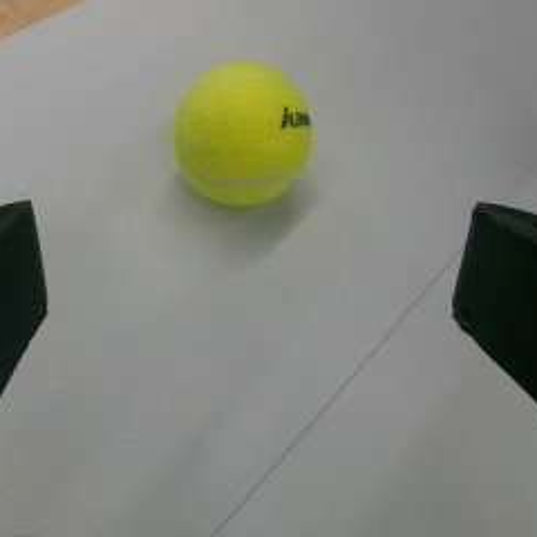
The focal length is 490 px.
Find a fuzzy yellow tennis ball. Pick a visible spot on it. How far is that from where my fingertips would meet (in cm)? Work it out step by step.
Where the fingertips would meet: at (240, 247), depth ~ 10.8 cm
Fuzzy yellow tennis ball: at (245, 119), depth ~ 20.1 cm
Forward = object depth - fingertip depth = 20.1 - 10.8 = 9.3 cm
Right of the fingertips ~ 0.6 cm
Down from the fingertips ~ -5.7 cm
Distance = sqrt(forward**2 + right**2 + down**2) = sqrt(9.3**2 + 0.6**2 + (-5.7)**2) = 10.9 cm
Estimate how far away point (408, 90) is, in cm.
31.1
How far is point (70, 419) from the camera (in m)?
0.191
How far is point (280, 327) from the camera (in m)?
0.217
